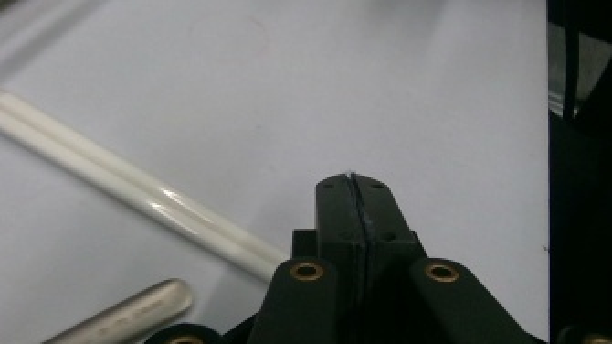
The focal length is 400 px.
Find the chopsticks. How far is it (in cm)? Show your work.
Position in the image: (110, 178)
Edges: (94, 185), (112, 153)
Apparent size = √((112 - 94)² + (185 - 153)²) = 37 px
True size ≈ 1.4 cm
Depth = focal length · true size / apparent size = 400 · 1.4 / 37 = 15.1 cm
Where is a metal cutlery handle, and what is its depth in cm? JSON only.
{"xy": [72, 343], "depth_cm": 11.6}
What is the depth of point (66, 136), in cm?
15.5
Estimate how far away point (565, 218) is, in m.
0.251
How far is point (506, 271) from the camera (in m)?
0.155
